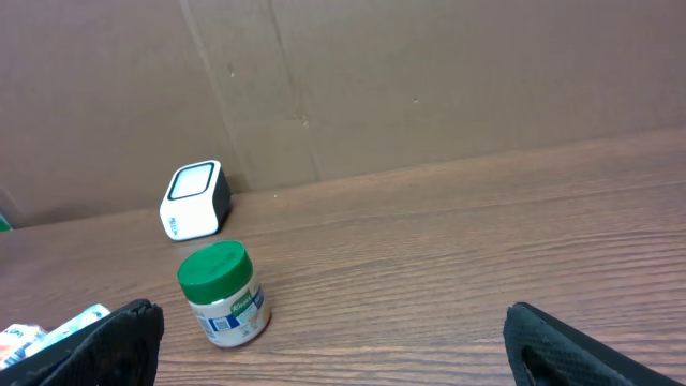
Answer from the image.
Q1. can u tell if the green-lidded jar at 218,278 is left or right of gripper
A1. From what I can see, left.

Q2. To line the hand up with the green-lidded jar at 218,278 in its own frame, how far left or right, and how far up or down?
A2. Shift 4.2 inches to the left and 4.8 inches down.

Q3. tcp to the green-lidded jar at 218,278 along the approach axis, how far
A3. Looks like 6.7 inches.

